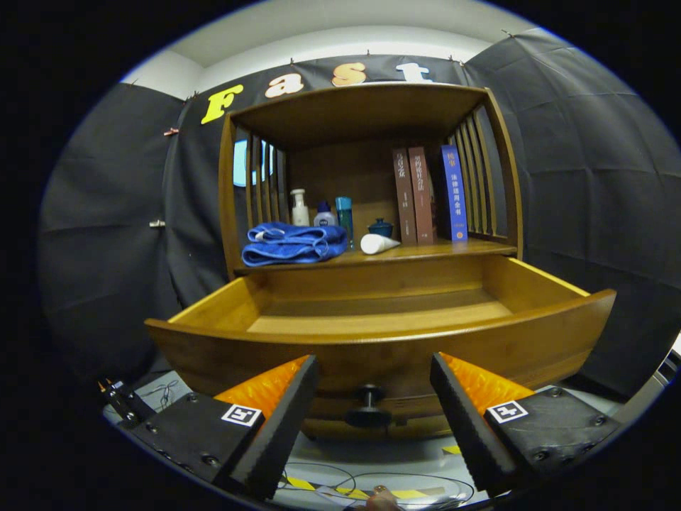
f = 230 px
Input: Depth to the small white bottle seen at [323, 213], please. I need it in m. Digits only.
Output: 0.618
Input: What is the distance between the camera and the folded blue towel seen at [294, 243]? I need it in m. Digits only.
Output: 0.409
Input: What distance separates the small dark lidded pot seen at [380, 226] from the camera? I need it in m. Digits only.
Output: 0.582
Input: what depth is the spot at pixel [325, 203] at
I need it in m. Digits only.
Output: 0.618
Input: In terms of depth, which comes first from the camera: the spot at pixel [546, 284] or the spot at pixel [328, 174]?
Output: spot at pixel [546, 284]
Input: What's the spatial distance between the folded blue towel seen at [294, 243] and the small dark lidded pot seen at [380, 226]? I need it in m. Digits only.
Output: 0.259
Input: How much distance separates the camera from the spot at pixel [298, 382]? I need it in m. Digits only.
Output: 0.104
